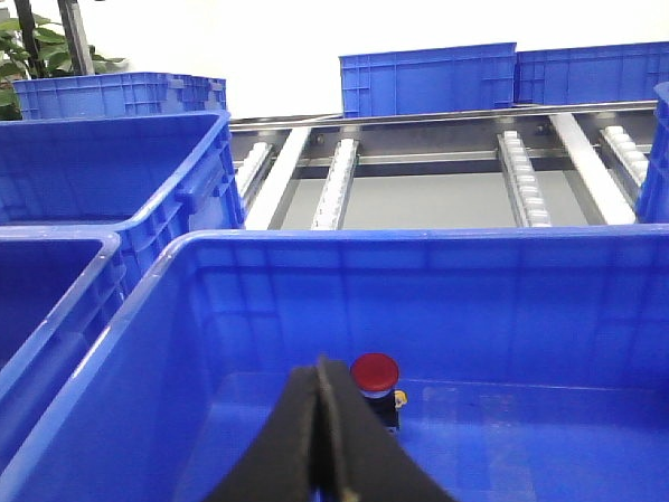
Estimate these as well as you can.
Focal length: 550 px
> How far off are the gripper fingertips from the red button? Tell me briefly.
32.6cm from the fingertips.
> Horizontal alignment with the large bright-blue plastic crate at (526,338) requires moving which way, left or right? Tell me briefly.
Should be right.
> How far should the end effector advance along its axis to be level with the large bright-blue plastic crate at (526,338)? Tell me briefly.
Still 31.7cm.
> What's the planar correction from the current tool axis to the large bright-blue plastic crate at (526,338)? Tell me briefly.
Move the gripper 17.9cm right and 15.9cm down.
